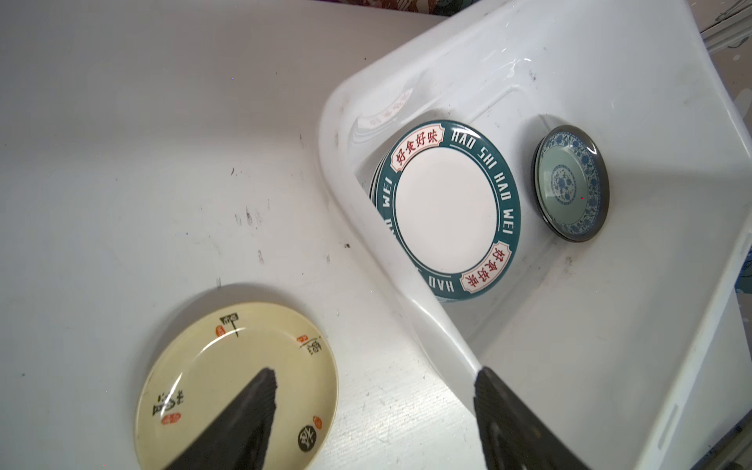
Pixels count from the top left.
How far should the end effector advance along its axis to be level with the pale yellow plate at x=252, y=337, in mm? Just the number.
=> 110
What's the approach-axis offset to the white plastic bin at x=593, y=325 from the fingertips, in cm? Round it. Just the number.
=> 14
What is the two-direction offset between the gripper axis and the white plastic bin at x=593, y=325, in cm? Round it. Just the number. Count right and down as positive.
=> (23, 12)
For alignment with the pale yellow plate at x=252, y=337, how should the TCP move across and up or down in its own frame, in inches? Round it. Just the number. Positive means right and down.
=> (-4, 4)
